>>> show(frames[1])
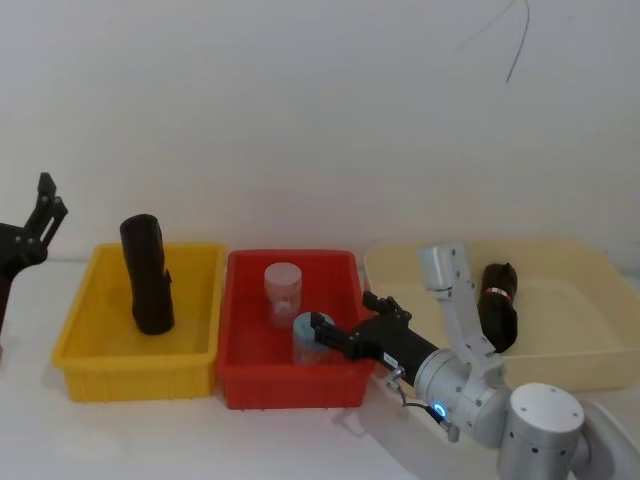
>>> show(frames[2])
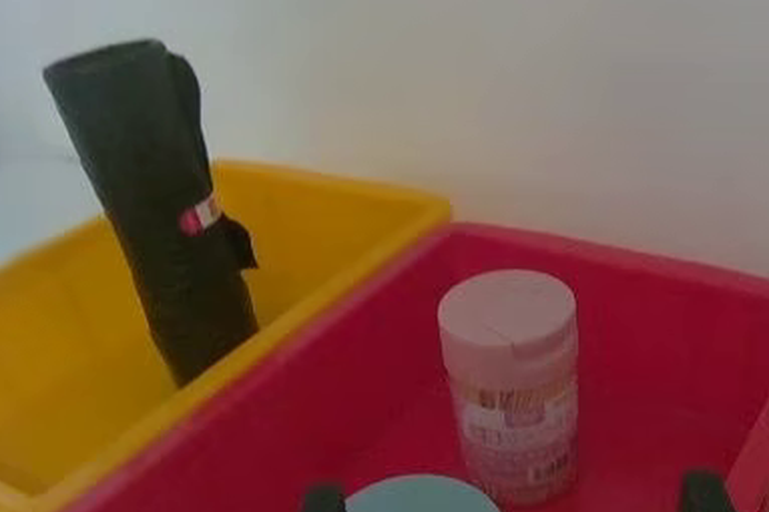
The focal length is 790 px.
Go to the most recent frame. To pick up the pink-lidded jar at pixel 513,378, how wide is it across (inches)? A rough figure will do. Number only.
2
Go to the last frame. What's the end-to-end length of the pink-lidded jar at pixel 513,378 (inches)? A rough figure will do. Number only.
3
